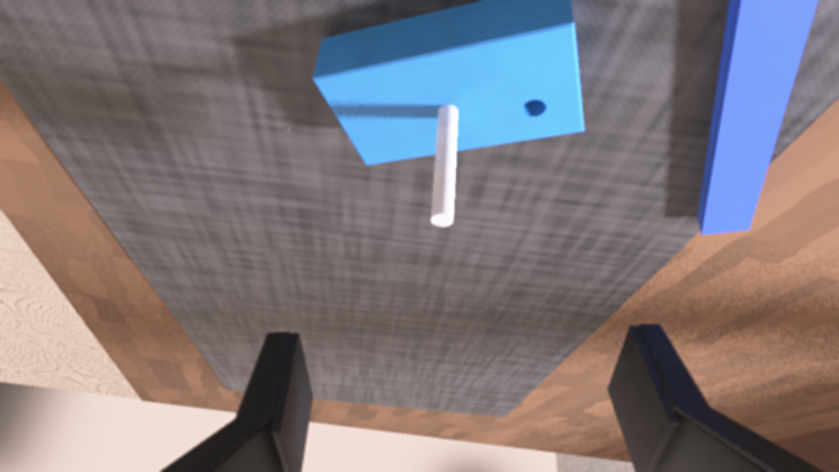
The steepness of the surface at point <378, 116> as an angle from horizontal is 0 deg.
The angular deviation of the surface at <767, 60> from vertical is 90 deg.
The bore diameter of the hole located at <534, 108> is 0.006 meters.
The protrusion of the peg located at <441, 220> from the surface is 0.033 meters.
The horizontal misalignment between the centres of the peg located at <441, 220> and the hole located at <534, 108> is 0.022 meters.
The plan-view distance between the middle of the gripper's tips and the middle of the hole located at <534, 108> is 0.022 meters.
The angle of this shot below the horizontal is 31 deg.
